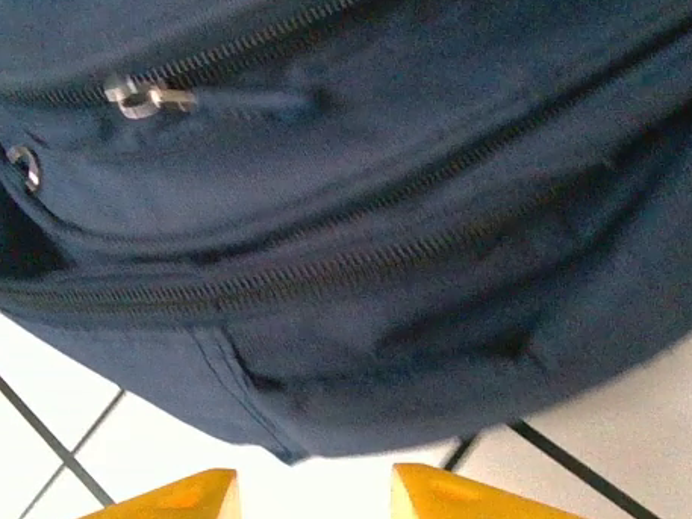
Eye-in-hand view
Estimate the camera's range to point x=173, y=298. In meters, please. 0.131 m
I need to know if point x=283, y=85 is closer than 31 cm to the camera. yes
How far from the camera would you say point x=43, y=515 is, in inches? 7.5 in
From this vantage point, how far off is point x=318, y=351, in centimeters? 13.6 cm
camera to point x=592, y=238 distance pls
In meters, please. 0.137 m
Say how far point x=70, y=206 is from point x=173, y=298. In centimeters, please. 4.4 cm
